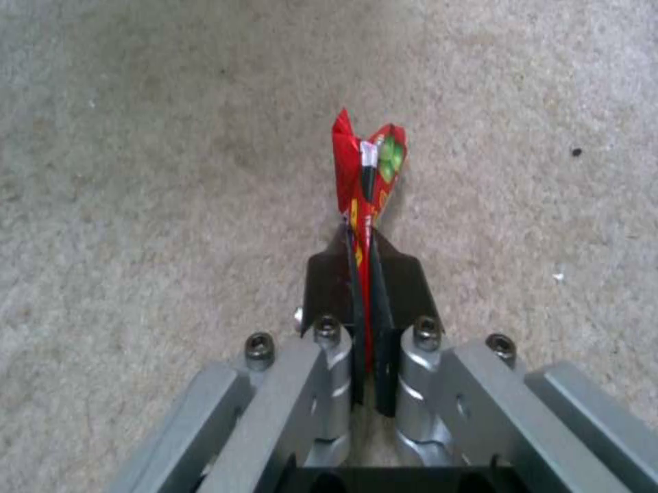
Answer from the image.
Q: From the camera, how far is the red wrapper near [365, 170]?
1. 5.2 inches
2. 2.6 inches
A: 1.
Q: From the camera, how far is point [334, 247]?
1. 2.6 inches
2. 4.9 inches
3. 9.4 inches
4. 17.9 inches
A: 2.
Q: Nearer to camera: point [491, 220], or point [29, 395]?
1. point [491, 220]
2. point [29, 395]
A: 2.
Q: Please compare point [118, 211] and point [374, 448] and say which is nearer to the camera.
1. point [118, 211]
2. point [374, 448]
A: 2.
